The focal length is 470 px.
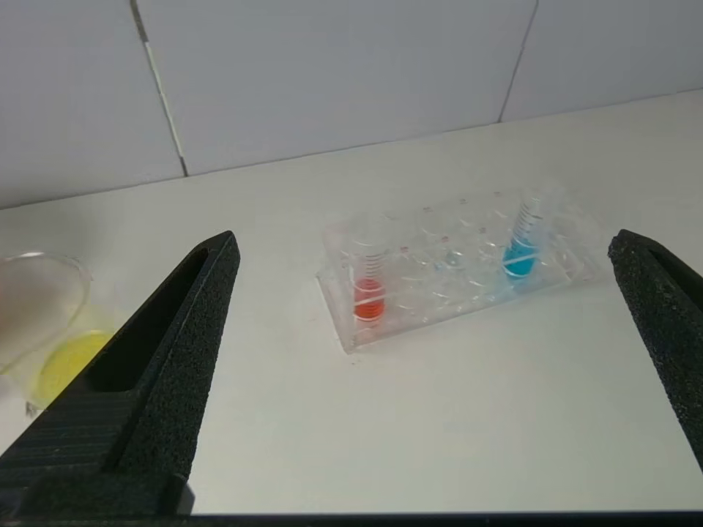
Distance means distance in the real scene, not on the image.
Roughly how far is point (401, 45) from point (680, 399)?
478 mm

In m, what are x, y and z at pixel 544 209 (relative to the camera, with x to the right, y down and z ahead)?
(0.221, -0.061, 0.522)

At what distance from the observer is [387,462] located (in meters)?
0.356

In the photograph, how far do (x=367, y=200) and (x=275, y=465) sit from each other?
28.6 centimetres

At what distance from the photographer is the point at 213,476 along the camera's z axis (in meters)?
0.351

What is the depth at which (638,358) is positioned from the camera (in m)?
0.412

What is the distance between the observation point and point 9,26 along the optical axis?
1.240ft

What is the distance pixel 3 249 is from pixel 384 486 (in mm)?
411

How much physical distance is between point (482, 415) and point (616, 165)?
395 millimetres

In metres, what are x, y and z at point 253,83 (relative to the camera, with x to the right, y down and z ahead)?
(-0.096, -0.178, 0.475)

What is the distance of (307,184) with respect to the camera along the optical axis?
537mm

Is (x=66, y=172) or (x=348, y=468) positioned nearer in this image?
(x=348, y=468)

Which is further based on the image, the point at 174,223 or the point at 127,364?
the point at 174,223

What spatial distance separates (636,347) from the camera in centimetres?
41.9

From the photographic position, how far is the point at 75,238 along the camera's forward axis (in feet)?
1.573

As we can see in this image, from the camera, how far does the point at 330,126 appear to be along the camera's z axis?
1.780 feet

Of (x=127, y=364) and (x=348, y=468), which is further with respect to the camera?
(x=348, y=468)
